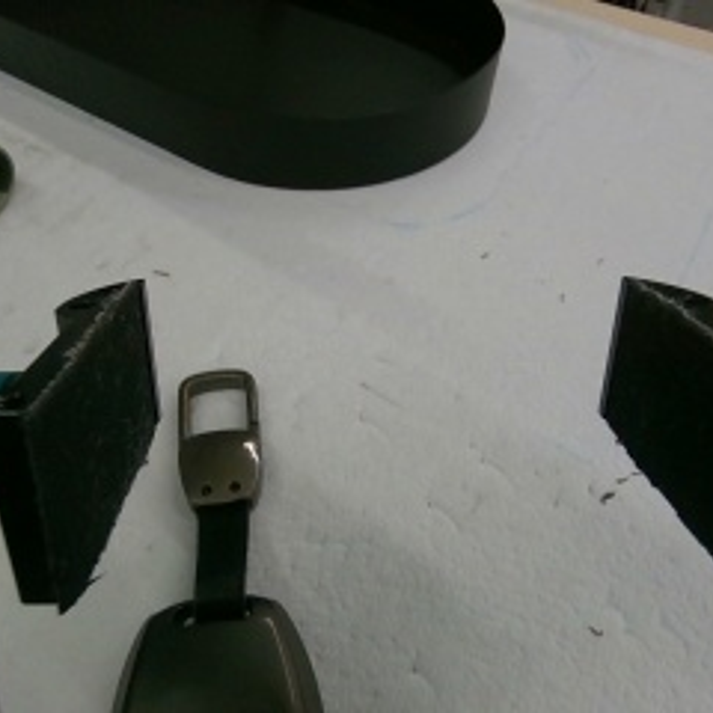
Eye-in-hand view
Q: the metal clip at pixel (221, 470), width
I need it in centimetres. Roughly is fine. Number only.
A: 2
